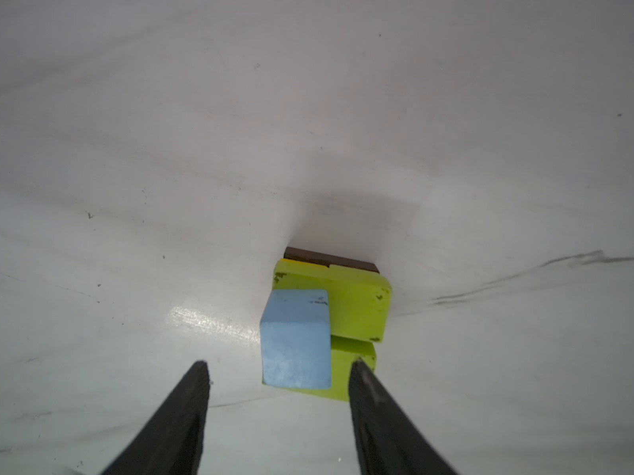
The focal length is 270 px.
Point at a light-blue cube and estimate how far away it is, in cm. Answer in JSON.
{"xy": [295, 333], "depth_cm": 10.9}
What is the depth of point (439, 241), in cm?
16.6
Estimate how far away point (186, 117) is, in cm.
17.5
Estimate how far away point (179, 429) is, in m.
0.069
